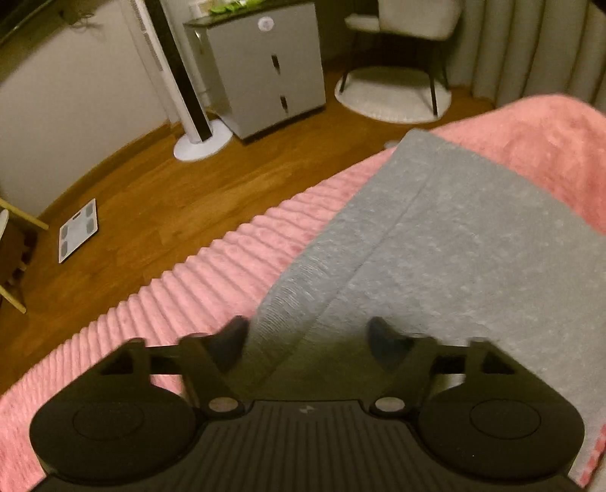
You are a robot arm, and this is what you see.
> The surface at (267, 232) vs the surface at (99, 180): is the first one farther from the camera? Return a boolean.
False
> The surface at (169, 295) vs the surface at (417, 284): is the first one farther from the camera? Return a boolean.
True
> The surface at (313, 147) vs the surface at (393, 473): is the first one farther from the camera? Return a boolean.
True
